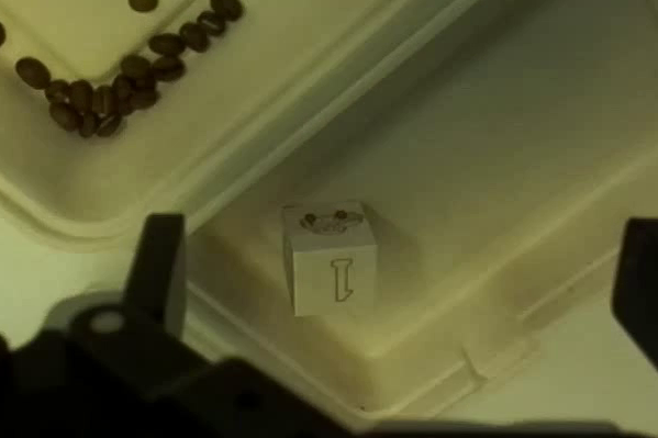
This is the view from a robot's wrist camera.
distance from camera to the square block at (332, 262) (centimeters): 28.3
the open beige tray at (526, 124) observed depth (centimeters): 30.1
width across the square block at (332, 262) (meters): 0.033
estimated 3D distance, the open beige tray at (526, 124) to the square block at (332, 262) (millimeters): 91
